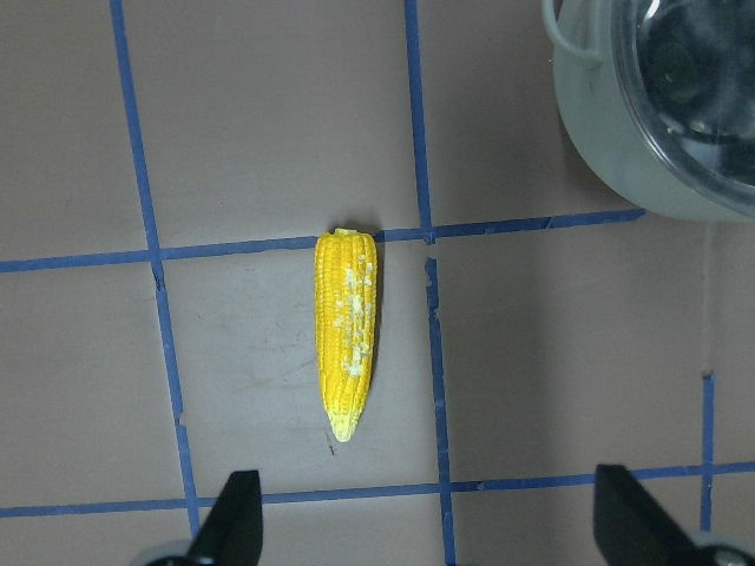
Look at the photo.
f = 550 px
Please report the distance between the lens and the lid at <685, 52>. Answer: ~15.7 inches.
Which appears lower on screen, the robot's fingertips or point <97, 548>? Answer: Point <97, 548>.
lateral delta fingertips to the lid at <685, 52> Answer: 8.3 inches to the right.
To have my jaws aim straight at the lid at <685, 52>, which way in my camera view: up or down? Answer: Up.
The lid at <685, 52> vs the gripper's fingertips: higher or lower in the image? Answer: Higher.
